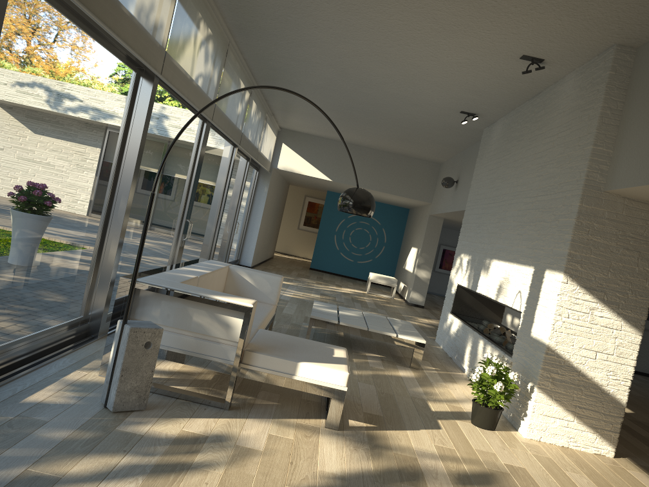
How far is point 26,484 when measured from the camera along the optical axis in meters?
2.23

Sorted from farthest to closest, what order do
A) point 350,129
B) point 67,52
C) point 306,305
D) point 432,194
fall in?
1. point 432,194
2. point 350,129
3. point 306,305
4. point 67,52

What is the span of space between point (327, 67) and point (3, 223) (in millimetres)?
4473

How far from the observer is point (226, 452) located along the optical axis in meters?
2.92

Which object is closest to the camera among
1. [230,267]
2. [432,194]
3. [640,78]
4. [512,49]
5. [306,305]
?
[640,78]

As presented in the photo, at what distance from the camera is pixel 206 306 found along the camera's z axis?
11.8 ft

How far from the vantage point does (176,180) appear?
18.7 ft

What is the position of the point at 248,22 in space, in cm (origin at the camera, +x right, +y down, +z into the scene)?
(-76, -221, 567)

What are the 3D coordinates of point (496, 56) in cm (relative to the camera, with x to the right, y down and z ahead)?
(153, -167, 508)

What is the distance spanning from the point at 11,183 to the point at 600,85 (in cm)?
410

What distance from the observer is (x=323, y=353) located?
396 centimetres

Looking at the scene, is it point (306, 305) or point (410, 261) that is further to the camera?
point (410, 261)

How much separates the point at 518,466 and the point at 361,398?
123cm

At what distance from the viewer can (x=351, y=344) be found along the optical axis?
253 inches

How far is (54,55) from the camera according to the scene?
3152 mm

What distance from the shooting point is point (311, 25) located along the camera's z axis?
5352 mm

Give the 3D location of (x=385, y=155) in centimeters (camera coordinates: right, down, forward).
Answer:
(129, -185, 1198)

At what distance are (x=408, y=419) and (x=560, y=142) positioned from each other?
8.88 feet

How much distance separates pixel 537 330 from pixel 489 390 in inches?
25.7

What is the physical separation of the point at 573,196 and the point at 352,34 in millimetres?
2496

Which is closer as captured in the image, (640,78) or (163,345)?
(163,345)

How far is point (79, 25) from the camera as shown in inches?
131
